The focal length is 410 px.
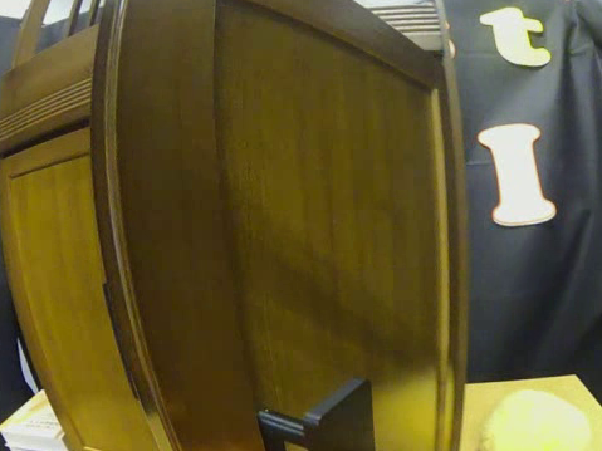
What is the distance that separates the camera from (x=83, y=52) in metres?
0.41

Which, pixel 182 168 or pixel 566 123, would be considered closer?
pixel 182 168

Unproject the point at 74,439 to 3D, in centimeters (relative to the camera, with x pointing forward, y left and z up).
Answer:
(48.9, 38.4, -36.0)

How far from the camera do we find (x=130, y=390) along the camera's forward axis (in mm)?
431

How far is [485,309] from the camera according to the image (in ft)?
3.36

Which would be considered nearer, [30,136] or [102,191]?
[102,191]

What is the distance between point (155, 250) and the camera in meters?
0.12

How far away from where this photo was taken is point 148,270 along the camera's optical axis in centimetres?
11.7

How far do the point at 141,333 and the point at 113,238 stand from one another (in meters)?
0.03

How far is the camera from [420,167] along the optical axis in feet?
0.97

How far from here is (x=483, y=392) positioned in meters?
0.75

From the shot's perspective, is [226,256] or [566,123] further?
[566,123]

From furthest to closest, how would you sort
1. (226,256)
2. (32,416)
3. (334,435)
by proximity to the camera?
(32,416), (226,256), (334,435)

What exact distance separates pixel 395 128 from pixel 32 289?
49.3 cm

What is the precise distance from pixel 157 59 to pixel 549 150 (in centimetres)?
118.2

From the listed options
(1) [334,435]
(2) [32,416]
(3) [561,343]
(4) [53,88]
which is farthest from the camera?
(3) [561,343]

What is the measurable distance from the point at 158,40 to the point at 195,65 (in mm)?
18

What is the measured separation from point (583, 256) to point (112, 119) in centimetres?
122.7

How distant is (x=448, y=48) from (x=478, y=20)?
1038 millimetres

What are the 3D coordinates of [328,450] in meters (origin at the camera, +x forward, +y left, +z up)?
(0.103, -0.007, -0.076)

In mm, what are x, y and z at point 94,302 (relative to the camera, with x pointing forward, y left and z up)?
(425, 246, -91)

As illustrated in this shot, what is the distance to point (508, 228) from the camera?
39.94 inches

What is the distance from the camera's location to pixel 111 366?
0.43m
